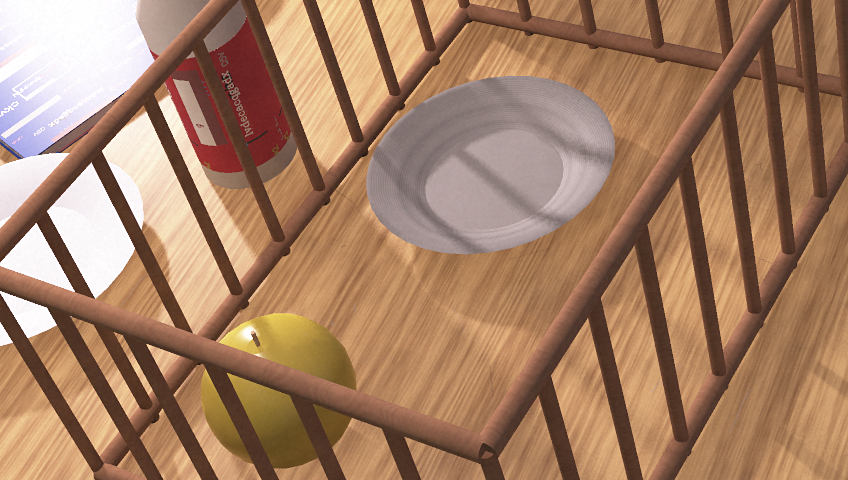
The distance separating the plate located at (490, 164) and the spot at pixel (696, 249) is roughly 25.6 centimeters.
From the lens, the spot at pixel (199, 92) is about 104.0 centimeters away.
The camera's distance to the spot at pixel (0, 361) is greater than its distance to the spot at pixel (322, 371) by 15.2 centimeters.
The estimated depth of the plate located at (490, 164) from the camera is 105.5 centimeters.
